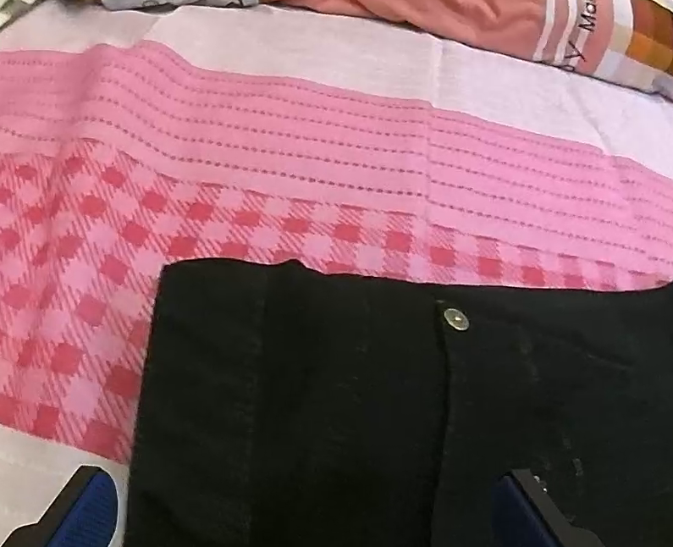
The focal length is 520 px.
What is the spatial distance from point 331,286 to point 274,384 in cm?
4.8

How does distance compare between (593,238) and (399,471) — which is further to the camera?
(593,238)

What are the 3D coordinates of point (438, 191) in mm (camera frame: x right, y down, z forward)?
(62, -50, 311)

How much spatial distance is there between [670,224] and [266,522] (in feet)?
1.20

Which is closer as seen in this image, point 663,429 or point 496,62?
point 663,429

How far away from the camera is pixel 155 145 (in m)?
0.30

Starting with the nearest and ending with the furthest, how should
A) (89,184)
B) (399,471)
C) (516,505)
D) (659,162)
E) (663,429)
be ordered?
1. (516,505)
2. (399,471)
3. (663,429)
4. (89,184)
5. (659,162)

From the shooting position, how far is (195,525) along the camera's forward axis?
133 mm

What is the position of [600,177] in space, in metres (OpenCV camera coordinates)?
(0.204, -0.078, 0.363)

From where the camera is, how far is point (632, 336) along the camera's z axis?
0.23 metres

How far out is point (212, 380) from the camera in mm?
158

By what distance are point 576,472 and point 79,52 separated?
1.509ft

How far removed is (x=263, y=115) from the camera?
34.5 cm

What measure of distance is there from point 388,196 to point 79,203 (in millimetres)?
170

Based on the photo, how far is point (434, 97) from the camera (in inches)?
15.52

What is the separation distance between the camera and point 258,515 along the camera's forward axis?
13.9cm

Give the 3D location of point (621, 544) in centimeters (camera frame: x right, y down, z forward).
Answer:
(11.3, 10.1, 16.0)

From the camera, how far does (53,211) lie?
0.802ft

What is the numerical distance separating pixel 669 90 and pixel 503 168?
1.162ft

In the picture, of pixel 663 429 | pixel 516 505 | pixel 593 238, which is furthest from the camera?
pixel 593 238

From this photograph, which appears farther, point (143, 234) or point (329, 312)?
point (143, 234)

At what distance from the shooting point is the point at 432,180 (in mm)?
318

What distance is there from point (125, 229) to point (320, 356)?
138mm
